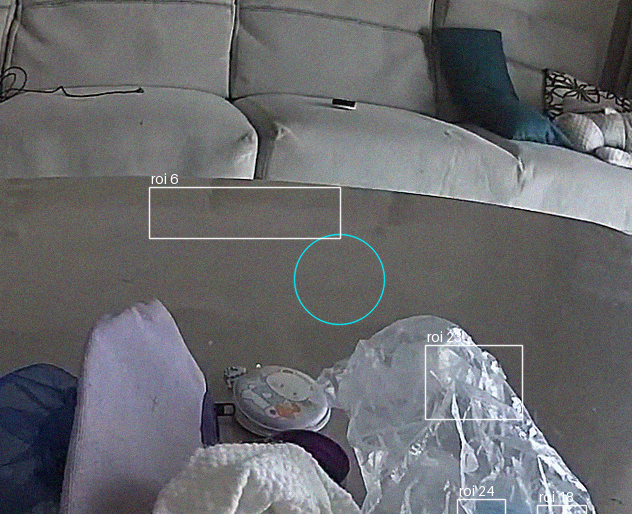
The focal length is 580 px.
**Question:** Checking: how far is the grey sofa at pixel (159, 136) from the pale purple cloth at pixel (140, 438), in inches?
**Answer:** Best guess: 45.0 inches.

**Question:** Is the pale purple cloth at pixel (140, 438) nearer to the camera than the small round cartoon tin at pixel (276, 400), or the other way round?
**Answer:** It looks like the pale purple cloth is nearer.

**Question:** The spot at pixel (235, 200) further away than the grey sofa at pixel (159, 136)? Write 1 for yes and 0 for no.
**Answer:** 0

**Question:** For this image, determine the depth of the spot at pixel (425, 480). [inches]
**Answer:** Somewhere near 7.3 inches.

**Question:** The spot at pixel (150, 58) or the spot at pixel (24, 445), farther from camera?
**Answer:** The spot at pixel (150, 58) sits farther back.

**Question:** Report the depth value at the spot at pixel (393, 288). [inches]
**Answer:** I'd estimate 19.7 inches.

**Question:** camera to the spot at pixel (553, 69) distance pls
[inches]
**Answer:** Looks like 85.9 inches.

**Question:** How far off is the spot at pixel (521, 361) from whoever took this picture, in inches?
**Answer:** Its depth is about 16.3 inches.

